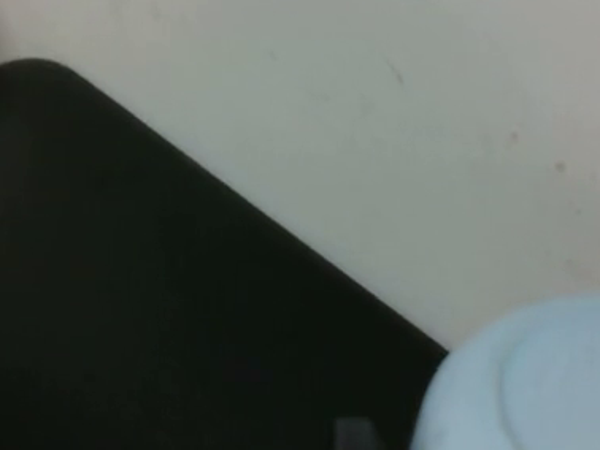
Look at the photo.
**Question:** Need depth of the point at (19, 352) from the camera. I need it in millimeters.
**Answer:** 407 mm

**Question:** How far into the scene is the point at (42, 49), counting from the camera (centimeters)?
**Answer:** 56.5 cm

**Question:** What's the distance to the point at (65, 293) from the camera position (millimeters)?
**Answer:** 431 mm

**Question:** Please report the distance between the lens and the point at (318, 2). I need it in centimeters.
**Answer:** 35.6 cm

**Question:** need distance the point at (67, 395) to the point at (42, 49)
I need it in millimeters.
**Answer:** 253 mm

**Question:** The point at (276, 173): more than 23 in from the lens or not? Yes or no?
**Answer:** no

